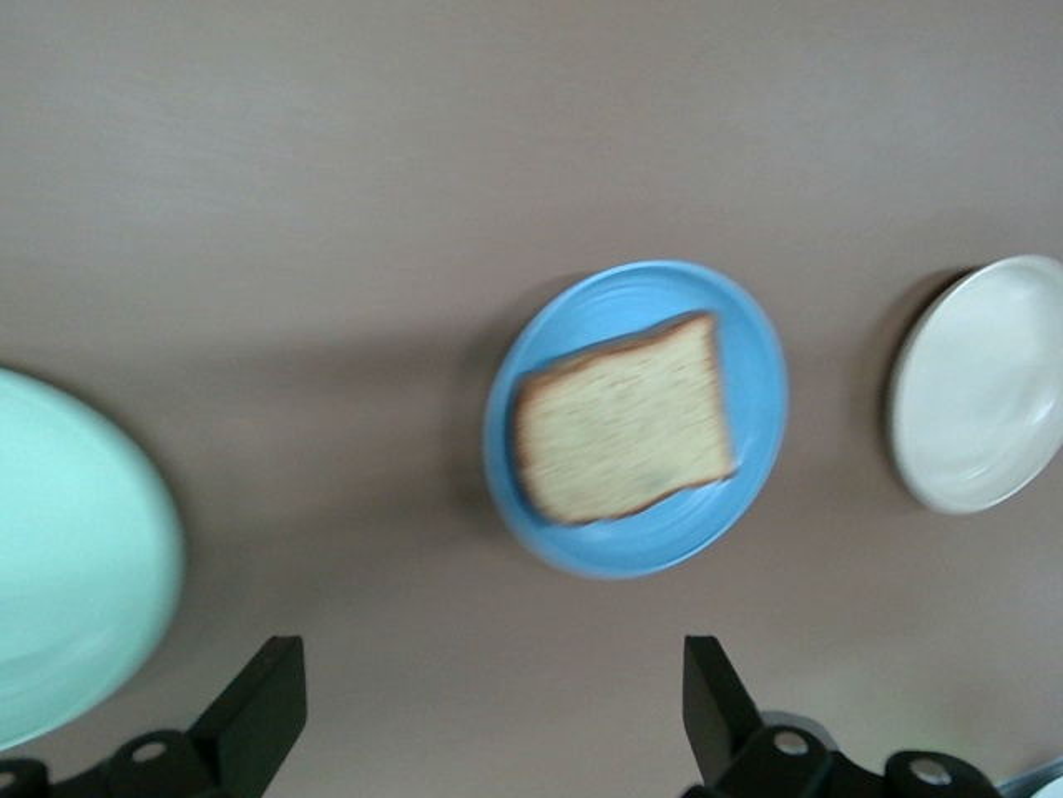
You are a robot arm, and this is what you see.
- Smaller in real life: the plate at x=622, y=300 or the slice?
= slice
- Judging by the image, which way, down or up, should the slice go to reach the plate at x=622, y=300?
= up
